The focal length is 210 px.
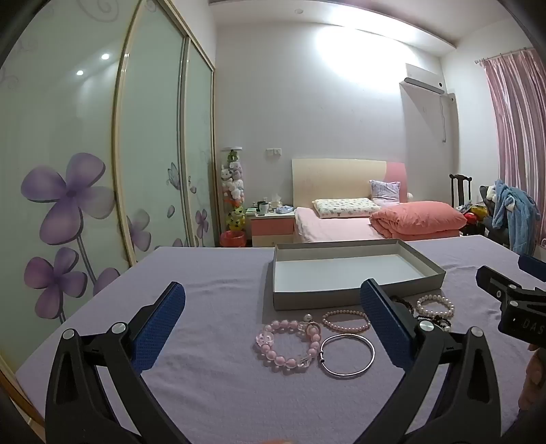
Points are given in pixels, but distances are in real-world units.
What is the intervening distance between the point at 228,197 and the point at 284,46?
6.756 ft

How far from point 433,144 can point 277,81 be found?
2302 millimetres

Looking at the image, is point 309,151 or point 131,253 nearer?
point 131,253

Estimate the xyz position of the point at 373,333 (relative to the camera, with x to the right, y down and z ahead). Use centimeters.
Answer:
(13.7, 15.2, 23.4)

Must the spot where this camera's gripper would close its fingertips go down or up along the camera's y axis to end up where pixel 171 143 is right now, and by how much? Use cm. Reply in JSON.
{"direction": "up", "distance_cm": 59.7}

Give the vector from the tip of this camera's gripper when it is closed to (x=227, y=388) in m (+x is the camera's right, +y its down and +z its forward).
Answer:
(-0.048, 0.141, 0.036)

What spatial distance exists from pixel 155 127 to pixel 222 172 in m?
1.111

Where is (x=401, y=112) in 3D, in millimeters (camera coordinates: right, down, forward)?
(1709, -1449, 2126)

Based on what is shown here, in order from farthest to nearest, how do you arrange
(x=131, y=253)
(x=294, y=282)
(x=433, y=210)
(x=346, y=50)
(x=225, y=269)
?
(x=346, y=50), (x=433, y=210), (x=131, y=253), (x=225, y=269), (x=294, y=282)

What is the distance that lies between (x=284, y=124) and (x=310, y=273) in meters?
2.182

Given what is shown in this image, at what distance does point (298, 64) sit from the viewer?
203.5 centimetres

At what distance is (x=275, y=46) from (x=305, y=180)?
5.946 feet

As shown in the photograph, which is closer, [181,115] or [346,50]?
[181,115]

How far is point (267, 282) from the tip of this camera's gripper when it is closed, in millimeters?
273

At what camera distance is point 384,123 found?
7.152 ft

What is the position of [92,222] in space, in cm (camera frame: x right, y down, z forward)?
(-68.1, 0.4, 58.2)

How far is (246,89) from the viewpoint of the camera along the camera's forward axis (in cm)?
212.6

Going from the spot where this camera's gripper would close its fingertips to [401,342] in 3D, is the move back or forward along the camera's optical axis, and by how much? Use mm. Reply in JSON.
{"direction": "back", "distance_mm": 73}

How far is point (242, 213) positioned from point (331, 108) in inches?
63.33

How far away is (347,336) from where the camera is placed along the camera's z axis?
0.238 metres

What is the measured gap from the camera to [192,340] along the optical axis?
0.775ft

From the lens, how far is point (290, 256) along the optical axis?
485 millimetres

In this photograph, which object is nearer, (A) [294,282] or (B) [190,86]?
(A) [294,282]

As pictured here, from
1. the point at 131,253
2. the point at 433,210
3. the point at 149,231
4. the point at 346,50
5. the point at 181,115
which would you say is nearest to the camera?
the point at 131,253

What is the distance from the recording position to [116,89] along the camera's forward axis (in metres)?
0.601

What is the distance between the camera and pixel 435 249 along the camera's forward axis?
1.523 ft

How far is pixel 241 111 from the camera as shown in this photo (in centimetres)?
219.3
